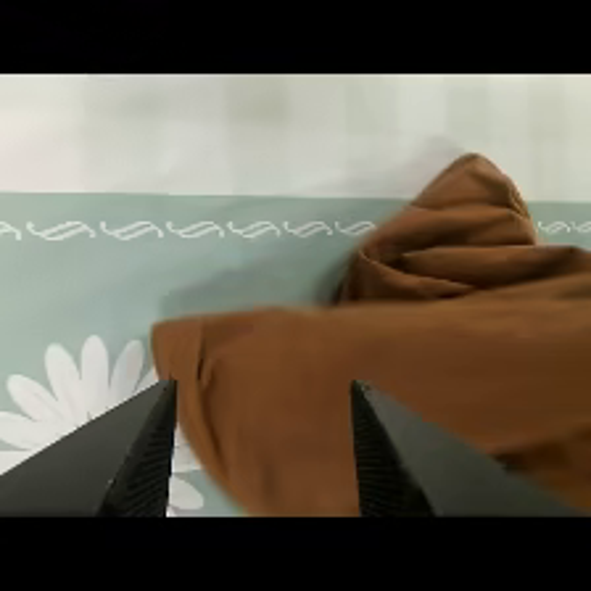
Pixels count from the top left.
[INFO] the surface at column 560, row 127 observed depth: 46.0 cm.
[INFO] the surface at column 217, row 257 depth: 34.3 cm.
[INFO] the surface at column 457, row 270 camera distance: 40.0 cm.
